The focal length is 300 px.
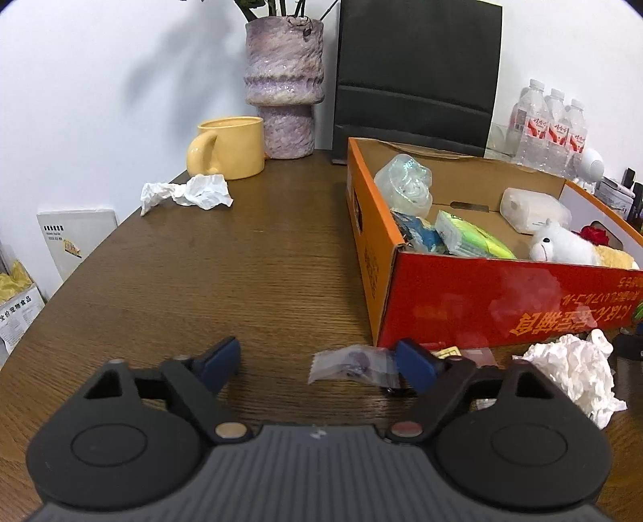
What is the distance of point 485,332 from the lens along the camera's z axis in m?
0.156

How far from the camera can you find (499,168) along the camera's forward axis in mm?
311

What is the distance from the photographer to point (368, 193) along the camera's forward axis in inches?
6.96

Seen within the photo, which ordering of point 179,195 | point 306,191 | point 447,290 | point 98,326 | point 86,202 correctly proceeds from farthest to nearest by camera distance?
1. point 86,202
2. point 306,191
3. point 179,195
4. point 98,326
5. point 447,290

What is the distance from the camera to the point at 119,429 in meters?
0.050

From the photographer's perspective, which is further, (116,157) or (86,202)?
(86,202)

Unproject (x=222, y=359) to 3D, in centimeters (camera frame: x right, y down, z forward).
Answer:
(-4.3, 3.9, 12.3)

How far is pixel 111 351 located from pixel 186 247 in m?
0.121

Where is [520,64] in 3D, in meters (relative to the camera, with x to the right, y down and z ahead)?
(0.405, -0.416, 0.397)

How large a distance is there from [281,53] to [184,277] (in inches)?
13.81

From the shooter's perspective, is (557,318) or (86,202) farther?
(86,202)

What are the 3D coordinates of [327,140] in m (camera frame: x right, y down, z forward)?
(0.013, -0.245, 0.533)

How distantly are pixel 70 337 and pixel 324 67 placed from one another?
1.754ft

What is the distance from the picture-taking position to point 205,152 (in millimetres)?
331

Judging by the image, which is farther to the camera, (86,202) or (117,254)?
(86,202)

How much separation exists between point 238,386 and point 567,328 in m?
0.222

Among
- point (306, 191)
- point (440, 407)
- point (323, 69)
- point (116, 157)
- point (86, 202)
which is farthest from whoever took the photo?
point (86, 202)

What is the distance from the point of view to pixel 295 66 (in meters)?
0.364

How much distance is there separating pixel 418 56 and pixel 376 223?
0.371m

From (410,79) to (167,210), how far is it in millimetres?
385

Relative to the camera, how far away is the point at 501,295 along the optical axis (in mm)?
136

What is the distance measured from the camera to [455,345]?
6.41 inches

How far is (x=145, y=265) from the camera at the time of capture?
0.226 metres
